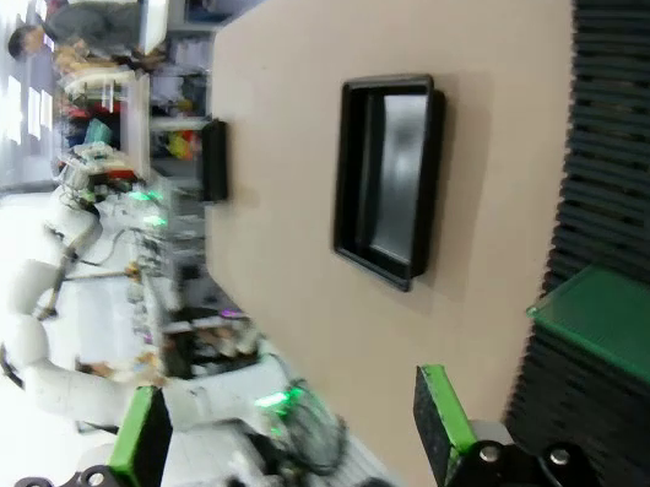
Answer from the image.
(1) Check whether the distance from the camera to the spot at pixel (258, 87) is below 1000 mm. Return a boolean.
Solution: true
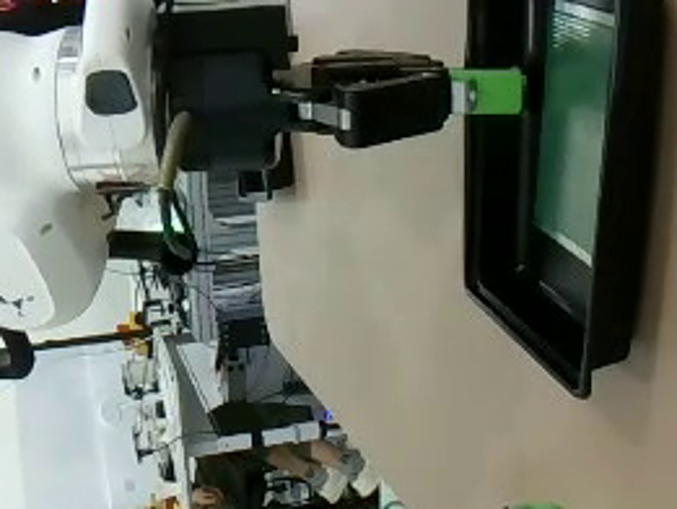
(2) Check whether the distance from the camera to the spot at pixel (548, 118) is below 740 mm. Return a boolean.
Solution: true
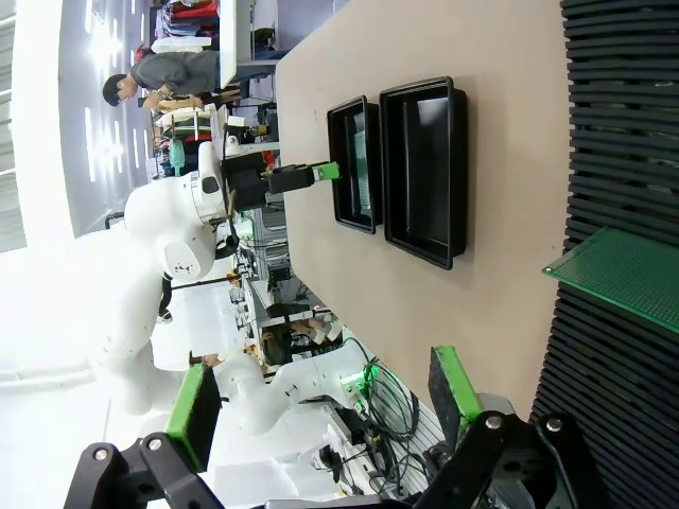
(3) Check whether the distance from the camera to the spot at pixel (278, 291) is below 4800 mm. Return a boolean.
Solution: true
